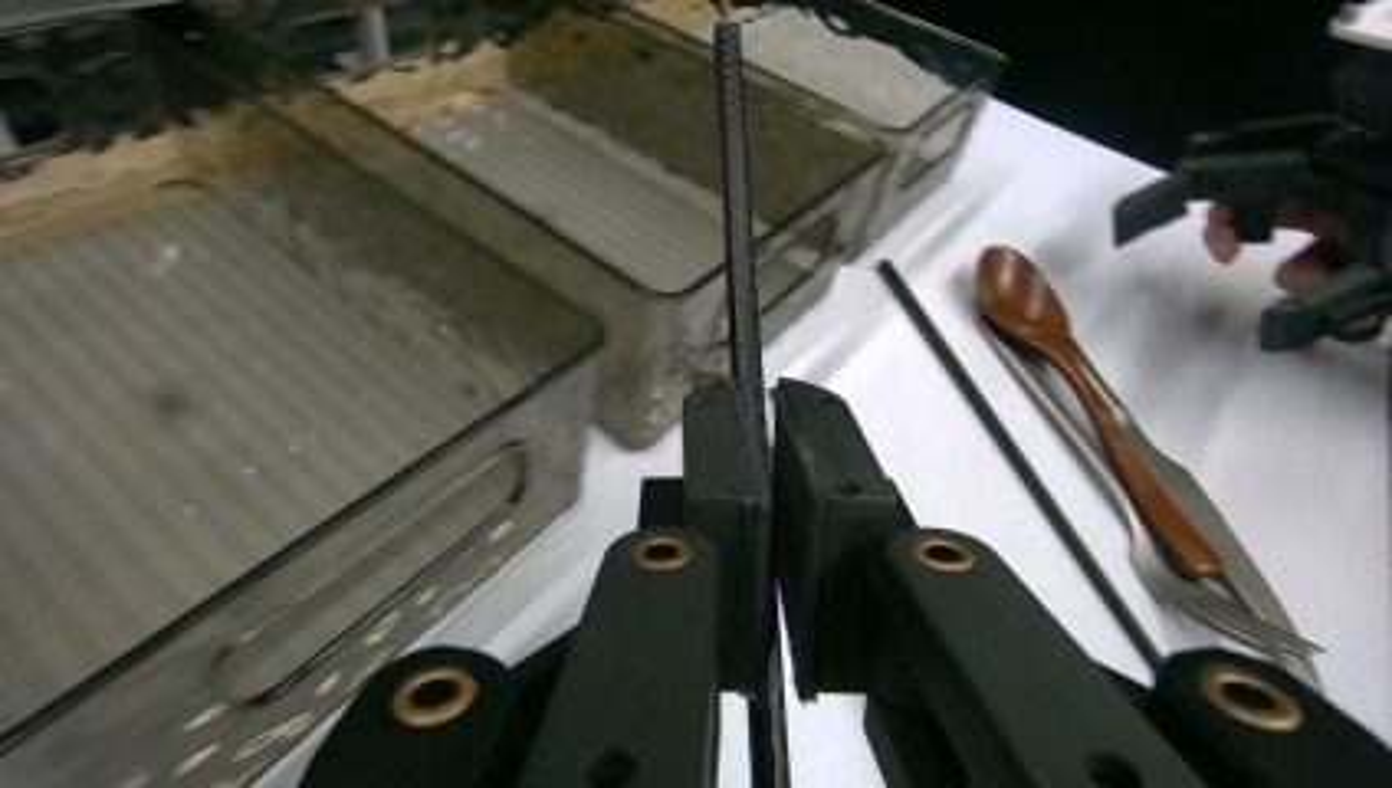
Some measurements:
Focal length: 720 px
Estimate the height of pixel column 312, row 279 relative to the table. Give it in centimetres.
0.0
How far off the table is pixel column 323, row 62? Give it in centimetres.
3.7
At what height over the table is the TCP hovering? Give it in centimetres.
13.0
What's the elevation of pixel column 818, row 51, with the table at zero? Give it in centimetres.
3.3
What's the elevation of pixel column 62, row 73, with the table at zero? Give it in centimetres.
5.7
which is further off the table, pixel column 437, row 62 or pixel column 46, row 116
pixel column 46, row 116
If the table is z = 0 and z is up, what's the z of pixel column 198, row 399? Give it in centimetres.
0.0
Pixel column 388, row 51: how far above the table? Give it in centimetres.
3.4
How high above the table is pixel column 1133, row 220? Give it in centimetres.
4.9
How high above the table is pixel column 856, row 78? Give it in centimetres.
2.8
